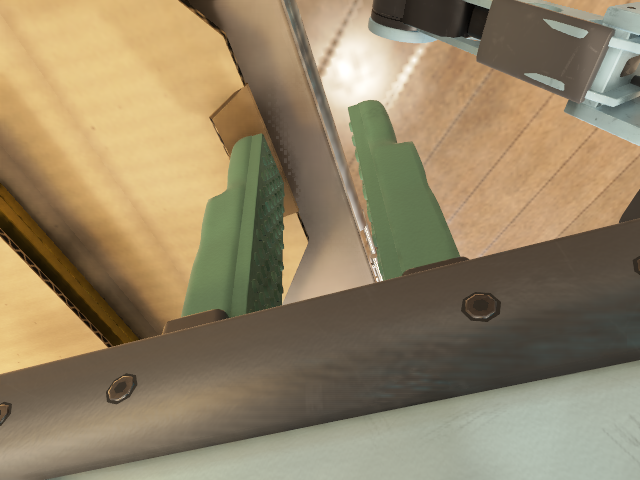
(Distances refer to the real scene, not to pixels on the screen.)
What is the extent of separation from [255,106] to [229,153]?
0.054 ft

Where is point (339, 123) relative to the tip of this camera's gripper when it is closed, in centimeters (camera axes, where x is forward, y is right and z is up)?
(102.5, 5.0, 26.0)

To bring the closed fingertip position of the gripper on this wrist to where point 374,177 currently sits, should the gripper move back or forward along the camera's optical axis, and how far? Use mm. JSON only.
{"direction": "back", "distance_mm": 40}

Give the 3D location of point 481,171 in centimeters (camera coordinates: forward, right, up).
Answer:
(131.3, 44.8, 19.0)

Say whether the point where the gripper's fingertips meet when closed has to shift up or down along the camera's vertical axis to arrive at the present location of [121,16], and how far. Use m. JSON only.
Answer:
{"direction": "up", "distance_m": 0.032}

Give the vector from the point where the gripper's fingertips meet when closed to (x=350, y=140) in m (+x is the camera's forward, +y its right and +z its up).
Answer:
(1.058, 0.080, 0.224)

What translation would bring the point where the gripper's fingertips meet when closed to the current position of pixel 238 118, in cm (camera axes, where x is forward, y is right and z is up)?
(-0.5, -2.3, 0.8)

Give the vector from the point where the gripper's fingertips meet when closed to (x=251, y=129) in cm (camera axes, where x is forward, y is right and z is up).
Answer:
(-0.1, -2.0, 0.5)

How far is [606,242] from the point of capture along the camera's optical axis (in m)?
0.061

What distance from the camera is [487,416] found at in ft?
0.159

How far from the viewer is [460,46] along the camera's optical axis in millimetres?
521

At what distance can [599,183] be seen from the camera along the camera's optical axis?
1386 mm

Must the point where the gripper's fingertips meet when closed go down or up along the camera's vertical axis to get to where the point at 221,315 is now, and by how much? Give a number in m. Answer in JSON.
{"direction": "down", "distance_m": 0.043}

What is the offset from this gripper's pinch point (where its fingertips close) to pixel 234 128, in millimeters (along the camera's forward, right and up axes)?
(-4, -24, 5)

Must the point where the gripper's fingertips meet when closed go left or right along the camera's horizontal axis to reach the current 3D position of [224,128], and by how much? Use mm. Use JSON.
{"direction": "left", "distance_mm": 27}

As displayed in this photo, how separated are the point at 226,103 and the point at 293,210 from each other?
0.153ft

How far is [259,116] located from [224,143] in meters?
0.014

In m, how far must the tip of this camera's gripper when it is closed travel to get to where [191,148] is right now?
0.042

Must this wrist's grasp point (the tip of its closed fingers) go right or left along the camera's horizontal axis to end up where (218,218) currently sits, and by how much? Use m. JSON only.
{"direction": "left", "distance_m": 0.023}

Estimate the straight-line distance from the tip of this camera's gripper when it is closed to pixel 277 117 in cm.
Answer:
2.9
